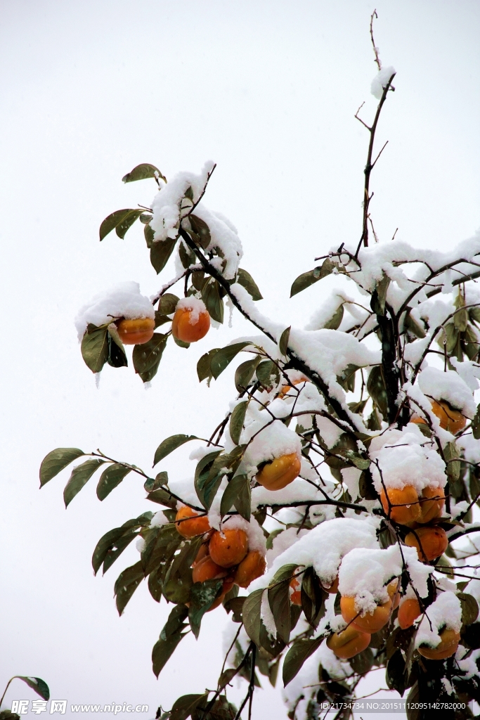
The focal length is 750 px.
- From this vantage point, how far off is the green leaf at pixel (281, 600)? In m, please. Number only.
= 1.044
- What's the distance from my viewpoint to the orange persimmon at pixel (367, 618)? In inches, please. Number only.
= 37.4
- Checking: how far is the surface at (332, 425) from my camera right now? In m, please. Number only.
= 1.265
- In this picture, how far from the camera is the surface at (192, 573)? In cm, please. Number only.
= 119.0
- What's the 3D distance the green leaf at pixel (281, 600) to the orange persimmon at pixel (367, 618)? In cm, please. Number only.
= 13.9
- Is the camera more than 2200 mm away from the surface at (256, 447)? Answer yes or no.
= No
